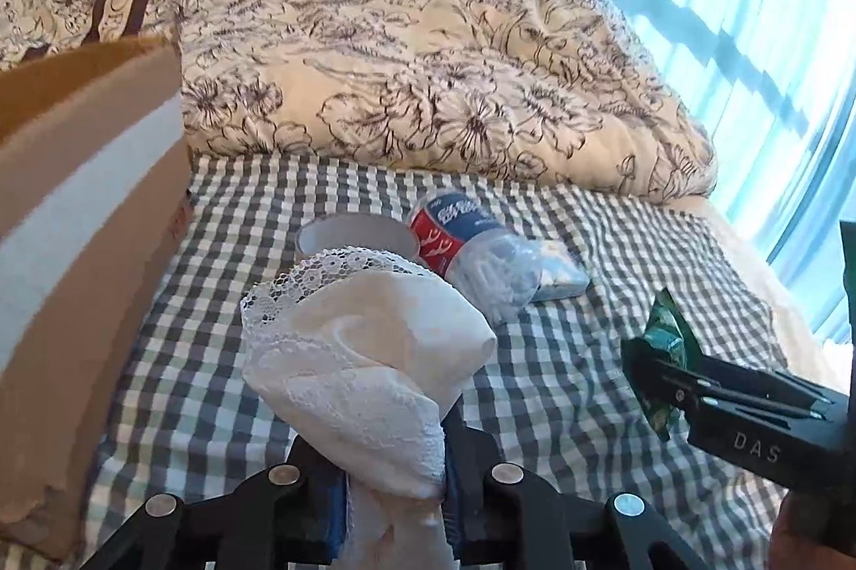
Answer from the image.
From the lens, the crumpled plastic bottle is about 0.240 metres away.
